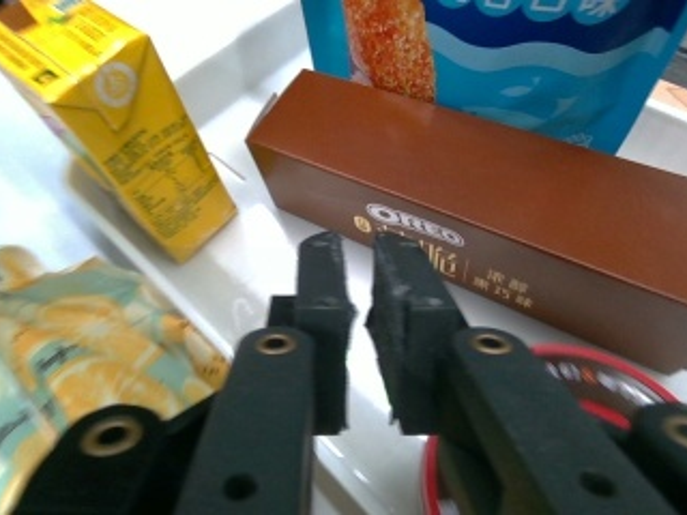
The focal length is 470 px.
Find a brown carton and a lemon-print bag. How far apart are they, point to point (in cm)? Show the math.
Brown carton: at (623, 249), depth ≈ 14.9 cm
Lemon-print bag: at (18, 346), depth ≈ 15.0 cm
Difference across the image ≈ 19.8 cm
Depth difference = 15.0 − 14.9 = 0.1 cm
Distance = √(difference across the image² + depth difference²) = √(19.8² + 0.1²) = 19.8 cm
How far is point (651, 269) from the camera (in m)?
0.145
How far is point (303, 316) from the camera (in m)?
0.075
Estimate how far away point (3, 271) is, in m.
0.159
